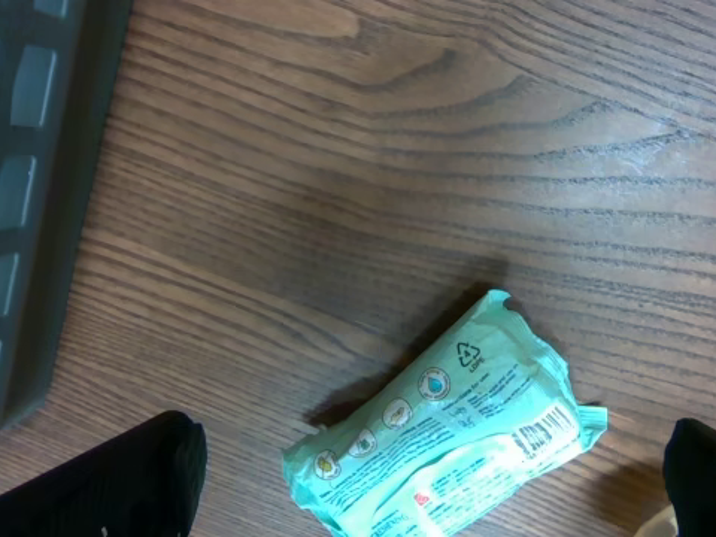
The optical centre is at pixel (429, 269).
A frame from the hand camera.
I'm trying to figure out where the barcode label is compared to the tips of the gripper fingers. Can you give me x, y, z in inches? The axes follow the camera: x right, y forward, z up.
1.8, 4.0, -1.4

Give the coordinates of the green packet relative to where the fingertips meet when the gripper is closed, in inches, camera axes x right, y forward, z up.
0.7, 3.9, -1.1

